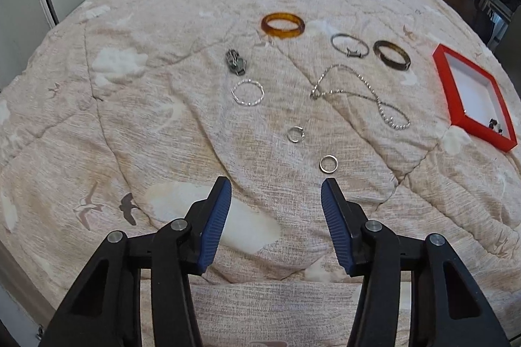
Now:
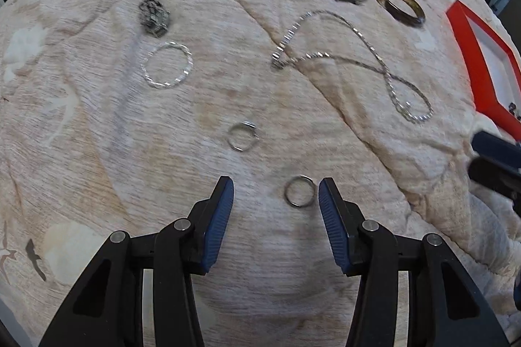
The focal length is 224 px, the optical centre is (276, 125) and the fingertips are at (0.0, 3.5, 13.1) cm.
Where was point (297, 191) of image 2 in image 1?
[326, 165]
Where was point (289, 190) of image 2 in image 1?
[322, 164]
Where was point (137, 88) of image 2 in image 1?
[231, 104]
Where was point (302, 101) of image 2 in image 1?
[328, 116]
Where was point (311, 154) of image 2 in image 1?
[334, 144]
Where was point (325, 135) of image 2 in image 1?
[341, 134]
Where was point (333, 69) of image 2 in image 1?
[345, 99]
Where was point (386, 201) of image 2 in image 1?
[379, 171]
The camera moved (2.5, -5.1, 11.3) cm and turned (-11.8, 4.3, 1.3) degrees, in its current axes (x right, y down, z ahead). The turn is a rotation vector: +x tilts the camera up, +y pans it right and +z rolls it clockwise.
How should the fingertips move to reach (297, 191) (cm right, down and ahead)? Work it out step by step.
Match in image 1: (326, 165)
Lens distortion: small
With the camera's turn undone = (326, 165) rotated by (11.8, -4.3, -1.3) degrees = (308, 117)
Disparity in y = 117 - 191 = -74 px
Pixels from centre = 117 - 125 = -8 px
Depth = (focal length * move down - pixels from centre * move ahead) / disparity = (224 * (-5.1) - (-8) * 11.3) / (-74) = (-1142.4 - (-90.4)) / (-74) = -1052 / (-74) = 14.2 cm
Right of the camera ~ 1.4 cm
Down from the camera ~ 4.4 cm
Offset = (right, down, depth) - fingertips = (1.4, 4.4, 14.2) - (0.0, 3.5, 13.1) = (1.4, 0.9, 1.1) cm
Between the fingers? maybe
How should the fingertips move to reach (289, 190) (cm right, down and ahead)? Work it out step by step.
Match in image 1: (322, 164)
Lens distortion: small
With the camera's turn undone = (322, 164) rotated by (11.8, -4.3, -1.3) degrees = (304, 116)
Disparity in y = 116 - 190 = -74 px
Pixels from centre = 116 - 125 = -9 px
Depth = (focal length * move down - pixels from centre * move ahead) / disparity = (224 * (-5.1) - (-9) * 11.3) / (-74) = (-1142.4 - (-101.7)) / (-74) = -1040.7 / (-74) = 14.1 cm
Right of the camera = (x - centre x) * depth / focal length = (289 - 276) * 14.1 / 224 = 0.8 cm
Down from the camera = (y - centre y) * depth / focal length = (190 - 125) * 14.1 / 224 = 4.1 cm
Offset = (right, down, depth) - fingertips = (0.8, 4.1, 14.1) - (0.0, 3.5, 13.1) = (0.8, 0.6, 1.0) cm
Between the fingers? maybe
